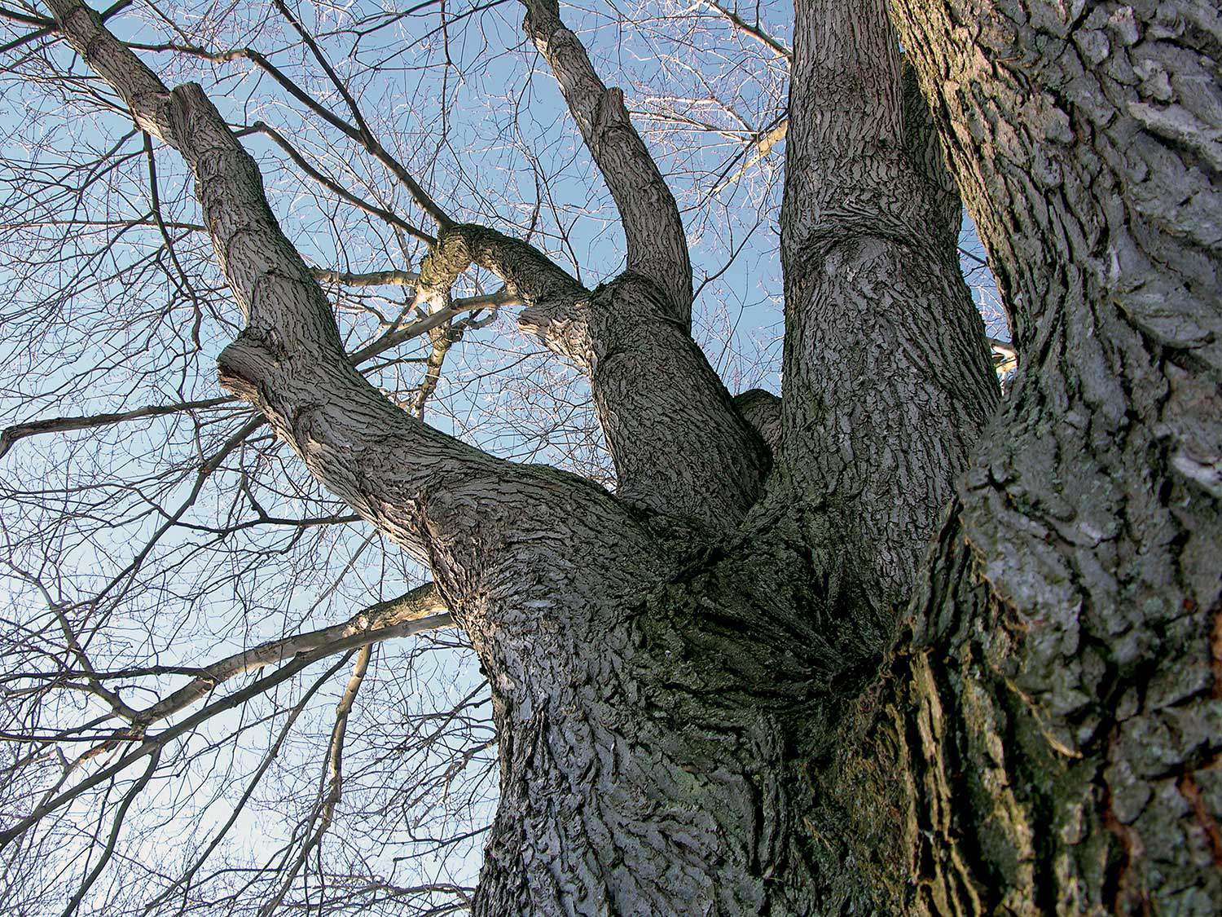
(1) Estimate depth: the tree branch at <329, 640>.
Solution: About 4.121 metres
